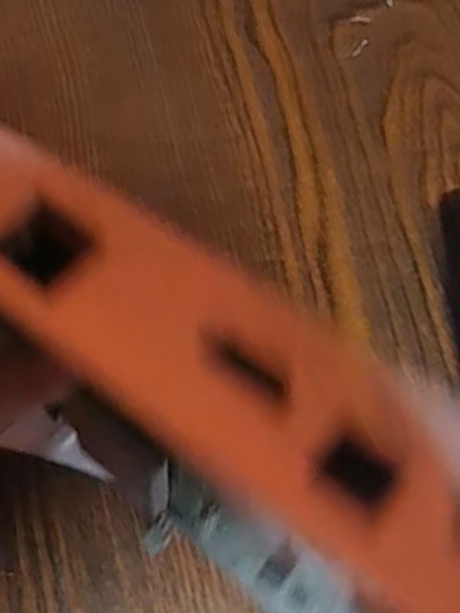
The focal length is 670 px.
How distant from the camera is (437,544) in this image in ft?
0.269

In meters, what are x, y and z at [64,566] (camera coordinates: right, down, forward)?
(-0.055, 0.086, 0.210)

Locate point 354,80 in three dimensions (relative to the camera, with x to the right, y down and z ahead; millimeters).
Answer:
(52, -99, 315)

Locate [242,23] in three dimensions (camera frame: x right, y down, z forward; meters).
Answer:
(0.003, -0.129, 0.317)

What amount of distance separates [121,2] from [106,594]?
257 millimetres

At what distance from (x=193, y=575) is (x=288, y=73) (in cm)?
21.5

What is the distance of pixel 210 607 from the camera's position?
0.213 m

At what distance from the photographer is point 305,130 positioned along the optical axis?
29.8 centimetres

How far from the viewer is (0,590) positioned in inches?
7.98

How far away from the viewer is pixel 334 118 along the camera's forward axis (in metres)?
0.303

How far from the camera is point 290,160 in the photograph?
290 mm

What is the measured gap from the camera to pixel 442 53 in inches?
12.85

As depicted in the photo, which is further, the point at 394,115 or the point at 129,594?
the point at 394,115

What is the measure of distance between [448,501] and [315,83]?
25.7 centimetres

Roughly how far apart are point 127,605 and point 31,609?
0.031 metres

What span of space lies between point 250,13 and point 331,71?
46mm

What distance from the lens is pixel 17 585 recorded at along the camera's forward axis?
20.4 cm

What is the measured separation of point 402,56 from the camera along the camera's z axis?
0.322 m
